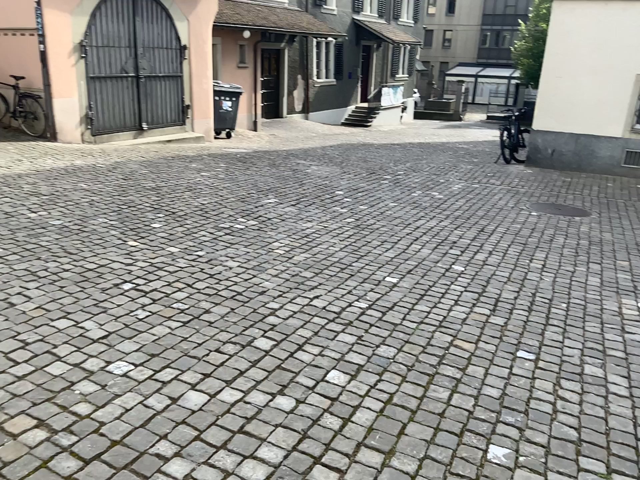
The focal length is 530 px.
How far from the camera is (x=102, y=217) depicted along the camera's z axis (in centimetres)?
495

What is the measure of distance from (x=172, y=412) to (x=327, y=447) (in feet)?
2.16

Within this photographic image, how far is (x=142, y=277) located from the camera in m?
3.57

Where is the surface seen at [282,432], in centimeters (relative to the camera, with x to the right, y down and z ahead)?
(-13, 77, 215)

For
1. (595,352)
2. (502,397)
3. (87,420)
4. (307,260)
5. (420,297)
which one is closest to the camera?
(87,420)

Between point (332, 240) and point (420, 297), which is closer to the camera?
point (420, 297)

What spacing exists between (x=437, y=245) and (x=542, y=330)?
1709mm

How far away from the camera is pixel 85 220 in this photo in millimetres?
4828

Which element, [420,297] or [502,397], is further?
[420,297]

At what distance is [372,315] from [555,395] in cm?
112

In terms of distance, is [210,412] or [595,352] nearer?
[210,412]

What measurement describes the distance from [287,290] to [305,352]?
2.77ft

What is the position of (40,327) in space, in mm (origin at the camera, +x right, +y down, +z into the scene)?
(-1443, 458, 2799)

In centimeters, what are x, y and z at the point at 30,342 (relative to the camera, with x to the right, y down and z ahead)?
(-141, 51, 265)

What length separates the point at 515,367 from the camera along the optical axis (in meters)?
2.79

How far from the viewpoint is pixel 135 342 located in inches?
107

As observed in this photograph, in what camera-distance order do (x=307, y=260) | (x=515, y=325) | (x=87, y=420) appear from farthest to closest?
(x=307, y=260) → (x=515, y=325) → (x=87, y=420)

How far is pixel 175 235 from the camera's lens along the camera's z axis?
4559mm

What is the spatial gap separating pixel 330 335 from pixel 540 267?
2.38 m

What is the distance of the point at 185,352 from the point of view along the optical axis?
2.66 m

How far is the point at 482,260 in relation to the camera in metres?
4.56

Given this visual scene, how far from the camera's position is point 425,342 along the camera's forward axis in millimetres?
2988

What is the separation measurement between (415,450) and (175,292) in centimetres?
187
